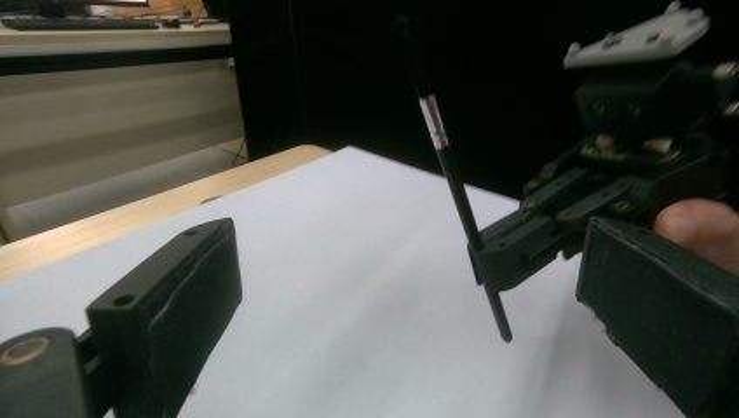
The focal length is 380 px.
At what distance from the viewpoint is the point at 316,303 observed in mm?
326

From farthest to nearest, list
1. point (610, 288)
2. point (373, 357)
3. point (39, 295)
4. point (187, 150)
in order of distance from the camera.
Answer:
1. point (187, 150)
2. point (39, 295)
3. point (373, 357)
4. point (610, 288)

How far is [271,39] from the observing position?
4.310 ft

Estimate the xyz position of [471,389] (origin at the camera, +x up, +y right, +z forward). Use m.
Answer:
(-0.126, 0.071, 0.264)

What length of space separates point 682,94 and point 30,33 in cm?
150.9

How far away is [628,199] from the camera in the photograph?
6.76 inches

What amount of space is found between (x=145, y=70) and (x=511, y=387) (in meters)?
1.589

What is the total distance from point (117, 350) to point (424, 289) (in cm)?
31.2

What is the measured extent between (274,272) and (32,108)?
4.206 ft

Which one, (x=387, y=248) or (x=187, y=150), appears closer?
(x=387, y=248)

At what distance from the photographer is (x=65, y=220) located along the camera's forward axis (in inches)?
54.69

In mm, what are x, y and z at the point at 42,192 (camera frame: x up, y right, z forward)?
(55, -1082, 1238)

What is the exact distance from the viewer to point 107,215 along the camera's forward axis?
0.456 metres

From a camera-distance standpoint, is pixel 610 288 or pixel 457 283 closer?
pixel 610 288

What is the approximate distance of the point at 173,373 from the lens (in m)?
0.064

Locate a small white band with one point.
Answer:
(434,117)

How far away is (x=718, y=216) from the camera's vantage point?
16.4 cm

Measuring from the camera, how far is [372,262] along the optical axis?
1.257ft
